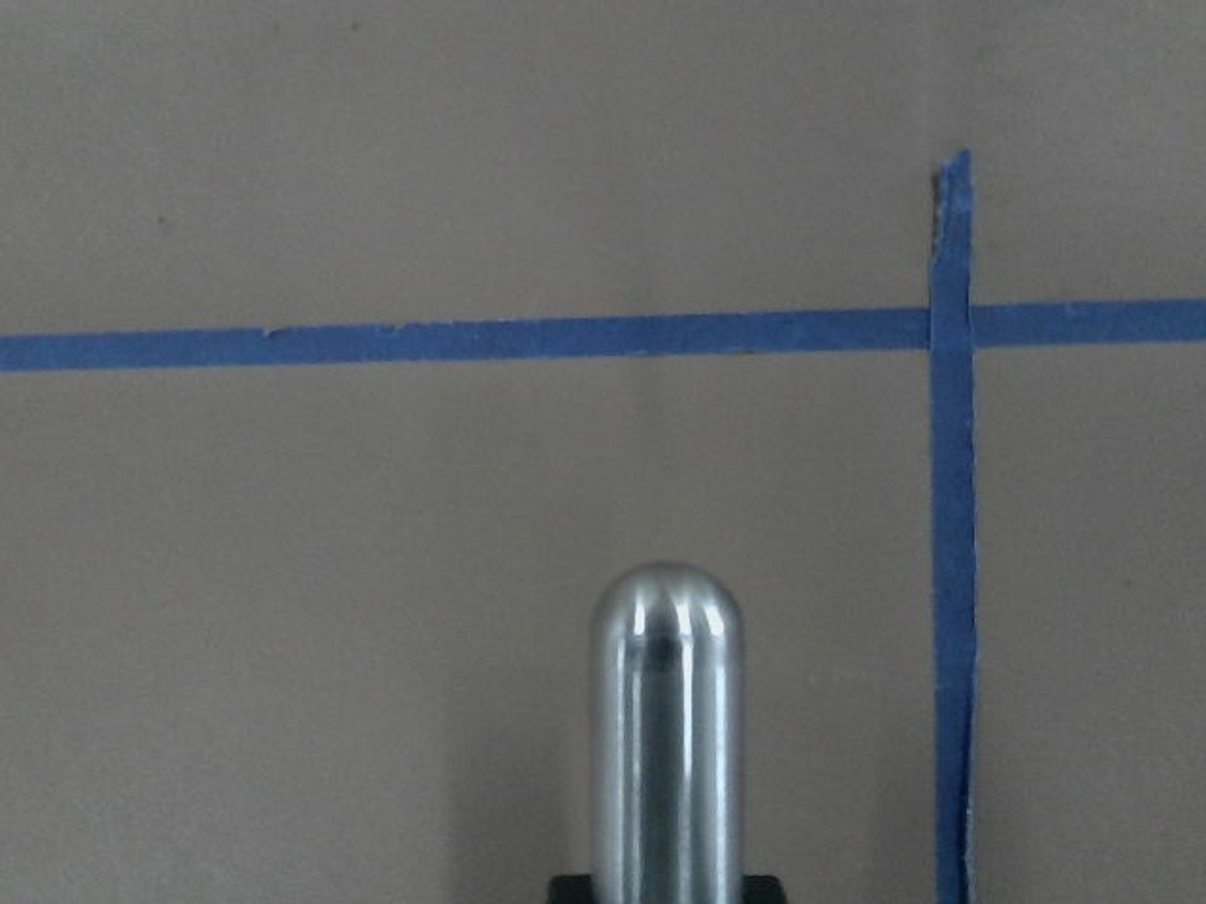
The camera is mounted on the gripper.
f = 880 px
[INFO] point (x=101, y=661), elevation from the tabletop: 0.0 centimetres
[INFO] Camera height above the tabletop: 21.1 centimetres
